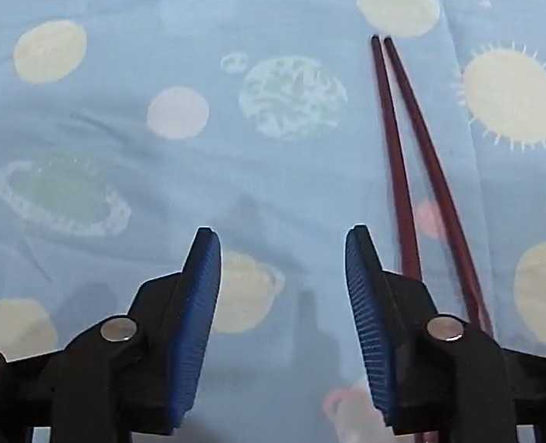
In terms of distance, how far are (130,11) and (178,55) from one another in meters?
0.048

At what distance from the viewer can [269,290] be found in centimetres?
18.7

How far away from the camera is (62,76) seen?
8.88 inches

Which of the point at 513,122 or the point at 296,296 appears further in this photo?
the point at 513,122

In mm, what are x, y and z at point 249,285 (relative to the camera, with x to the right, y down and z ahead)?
(-9, 26, 188)

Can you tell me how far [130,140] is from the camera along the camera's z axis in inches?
8.34

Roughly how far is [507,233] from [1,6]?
319mm

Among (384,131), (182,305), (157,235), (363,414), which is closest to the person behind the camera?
(182,305)

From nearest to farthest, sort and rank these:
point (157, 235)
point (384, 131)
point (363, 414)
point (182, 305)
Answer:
point (182, 305)
point (363, 414)
point (157, 235)
point (384, 131)

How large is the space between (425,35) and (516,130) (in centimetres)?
7.5

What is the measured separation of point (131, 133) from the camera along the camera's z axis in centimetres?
21.4

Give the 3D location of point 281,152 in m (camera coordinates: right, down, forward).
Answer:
(0.004, -0.031, 0.212)

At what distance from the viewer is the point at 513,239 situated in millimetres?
195

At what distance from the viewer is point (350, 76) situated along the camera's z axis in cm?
22.9

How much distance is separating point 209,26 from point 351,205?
12.6 centimetres

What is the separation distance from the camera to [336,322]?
183mm

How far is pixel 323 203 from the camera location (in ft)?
0.664

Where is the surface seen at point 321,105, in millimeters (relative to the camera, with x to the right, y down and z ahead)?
(23, -55, 222)

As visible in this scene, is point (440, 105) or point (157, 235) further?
point (440, 105)

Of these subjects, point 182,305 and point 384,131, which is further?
point 384,131

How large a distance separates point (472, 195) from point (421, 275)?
0.048 metres

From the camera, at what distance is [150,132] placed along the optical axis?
0.703ft

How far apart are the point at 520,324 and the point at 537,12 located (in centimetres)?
20.2
